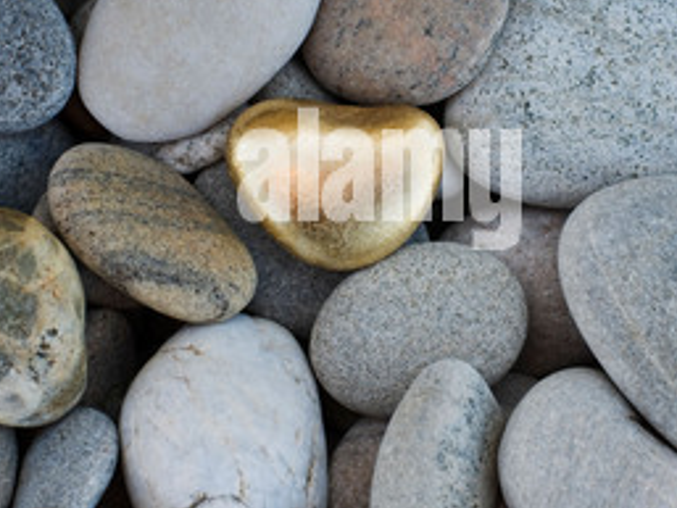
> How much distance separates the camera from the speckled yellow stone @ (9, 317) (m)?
Close to 0.358 m.
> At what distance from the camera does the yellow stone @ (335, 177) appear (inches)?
The yellow stone @ (335, 177) sits about 15.2 in away.
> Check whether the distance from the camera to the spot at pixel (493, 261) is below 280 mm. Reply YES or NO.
NO
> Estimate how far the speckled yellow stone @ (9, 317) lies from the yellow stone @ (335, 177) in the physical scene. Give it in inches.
Close to 3.0 in.
